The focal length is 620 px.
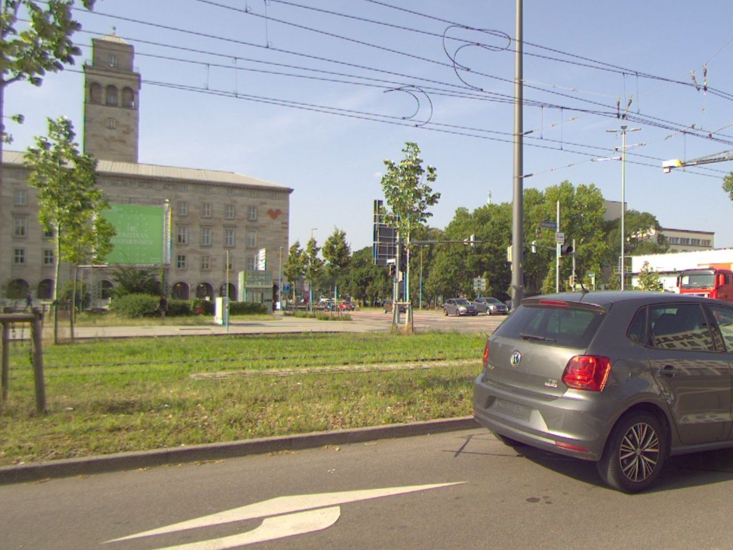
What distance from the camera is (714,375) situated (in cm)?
460

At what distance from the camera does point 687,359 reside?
4.55 metres

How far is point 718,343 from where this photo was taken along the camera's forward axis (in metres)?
4.72

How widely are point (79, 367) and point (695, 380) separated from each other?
353 inches

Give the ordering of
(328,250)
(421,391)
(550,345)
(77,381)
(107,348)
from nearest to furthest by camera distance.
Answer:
(550,345)
(421,391)
(77,381)
(107,348)
(328,250)

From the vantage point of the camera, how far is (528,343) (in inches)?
186

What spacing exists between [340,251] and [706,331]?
39.5 metres

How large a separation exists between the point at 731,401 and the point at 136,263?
5429cm

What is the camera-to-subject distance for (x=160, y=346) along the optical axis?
13.8 m

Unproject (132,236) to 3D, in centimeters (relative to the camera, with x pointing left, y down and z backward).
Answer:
(1726, -273, -4956)

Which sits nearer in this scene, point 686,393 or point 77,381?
point 686,393

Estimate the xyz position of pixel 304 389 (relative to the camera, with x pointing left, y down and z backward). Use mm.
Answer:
(736, 1342, -7745)

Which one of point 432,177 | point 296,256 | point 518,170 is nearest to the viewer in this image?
point 432,177

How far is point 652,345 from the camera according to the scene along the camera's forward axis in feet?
14.8

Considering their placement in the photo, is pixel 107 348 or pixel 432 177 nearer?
pixel 107 348

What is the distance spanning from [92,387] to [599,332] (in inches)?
250

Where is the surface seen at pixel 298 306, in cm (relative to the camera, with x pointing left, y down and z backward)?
(525, 246, -5058)

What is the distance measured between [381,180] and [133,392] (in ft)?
46.1

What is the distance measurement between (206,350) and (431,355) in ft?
14.3

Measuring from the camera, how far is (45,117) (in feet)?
55.1

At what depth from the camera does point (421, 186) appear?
65.8ft

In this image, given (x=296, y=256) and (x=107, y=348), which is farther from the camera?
(x=296, y=256)

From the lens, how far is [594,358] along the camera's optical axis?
430cm
